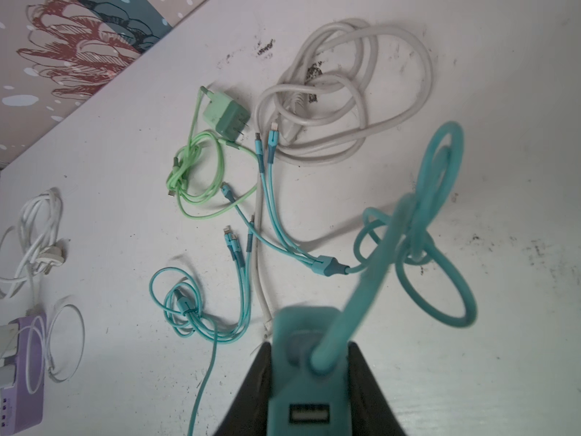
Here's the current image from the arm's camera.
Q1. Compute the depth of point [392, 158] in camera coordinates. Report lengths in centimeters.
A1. I'd say 22 centimeters.

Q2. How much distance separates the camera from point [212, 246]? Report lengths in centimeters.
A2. About 31 centimeters from the camera.

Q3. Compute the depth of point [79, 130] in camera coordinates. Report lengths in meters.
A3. Around 0.51 meters.

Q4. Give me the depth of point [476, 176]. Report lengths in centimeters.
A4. It's about 19 centimeters away.

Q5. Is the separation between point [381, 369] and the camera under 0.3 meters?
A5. Yes

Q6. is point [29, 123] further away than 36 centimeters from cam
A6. Yes

